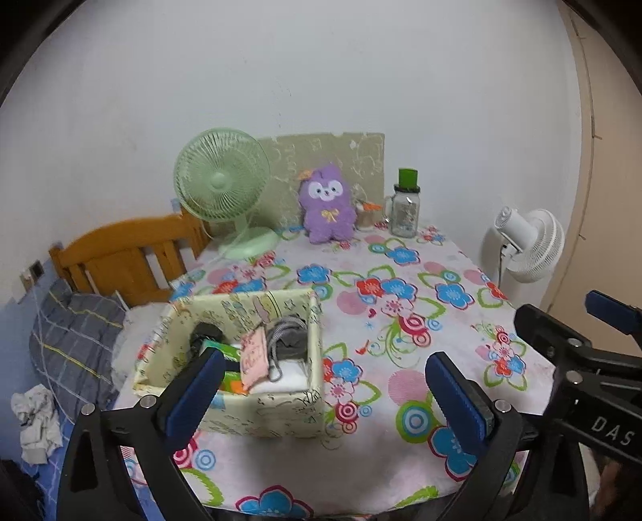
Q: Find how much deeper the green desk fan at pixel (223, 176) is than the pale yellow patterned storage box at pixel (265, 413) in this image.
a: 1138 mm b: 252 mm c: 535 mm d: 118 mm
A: b: 252 mm
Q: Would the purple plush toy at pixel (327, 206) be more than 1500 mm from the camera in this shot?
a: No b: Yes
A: a: No
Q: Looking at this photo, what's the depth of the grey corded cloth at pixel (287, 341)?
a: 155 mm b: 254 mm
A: b: 254 mm
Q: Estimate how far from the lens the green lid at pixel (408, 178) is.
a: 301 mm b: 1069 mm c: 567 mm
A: c: 567 mm
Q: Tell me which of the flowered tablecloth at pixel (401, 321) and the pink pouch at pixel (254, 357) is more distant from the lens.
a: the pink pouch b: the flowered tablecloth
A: b: the flowered tablecloth
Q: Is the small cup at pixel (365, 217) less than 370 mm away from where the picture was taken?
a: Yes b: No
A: b: No
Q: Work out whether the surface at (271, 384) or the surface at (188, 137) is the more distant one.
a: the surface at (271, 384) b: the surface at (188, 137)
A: b: the surface at (188, 137)
